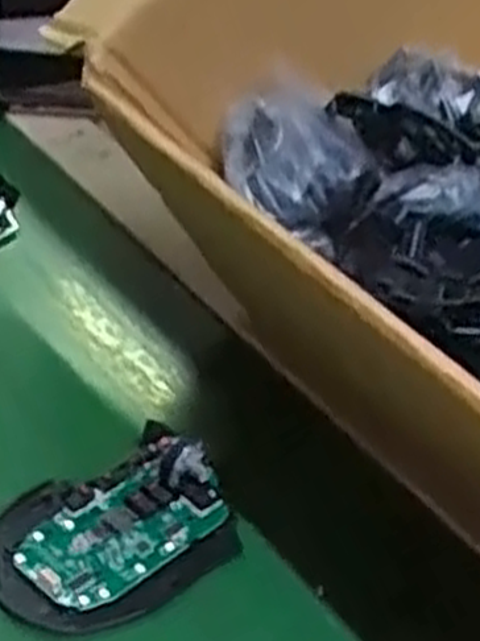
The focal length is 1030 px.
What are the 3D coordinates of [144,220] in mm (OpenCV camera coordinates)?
(-61, -61, 657)

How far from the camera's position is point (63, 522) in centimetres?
40.0

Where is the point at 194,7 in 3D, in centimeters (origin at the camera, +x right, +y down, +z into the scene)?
(-1.9, -12.0, 41.8)

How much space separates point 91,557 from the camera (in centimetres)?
38.9

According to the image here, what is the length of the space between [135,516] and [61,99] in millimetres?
365

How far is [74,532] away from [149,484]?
40 millimetres

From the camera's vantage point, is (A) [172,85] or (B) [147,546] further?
(A) [172,85]

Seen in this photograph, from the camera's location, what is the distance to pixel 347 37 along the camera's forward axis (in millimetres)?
502

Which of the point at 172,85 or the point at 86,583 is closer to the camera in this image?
the point at 86,583

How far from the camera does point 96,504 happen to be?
0.411 meters

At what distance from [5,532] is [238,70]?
22.1 cm

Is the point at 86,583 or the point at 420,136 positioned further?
the point at 420,136

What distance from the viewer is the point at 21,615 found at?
36.8 centimetres

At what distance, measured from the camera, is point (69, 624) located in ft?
1.216

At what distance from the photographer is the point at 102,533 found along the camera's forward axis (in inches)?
15.83

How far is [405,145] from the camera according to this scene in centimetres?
48.2

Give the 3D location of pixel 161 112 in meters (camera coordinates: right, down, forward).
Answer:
(-0.035, -0.089, 0.461)

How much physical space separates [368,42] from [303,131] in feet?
0.283

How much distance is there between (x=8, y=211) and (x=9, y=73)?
0.151 metres

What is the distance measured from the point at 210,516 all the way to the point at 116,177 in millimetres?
288

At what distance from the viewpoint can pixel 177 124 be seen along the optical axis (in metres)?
0.474
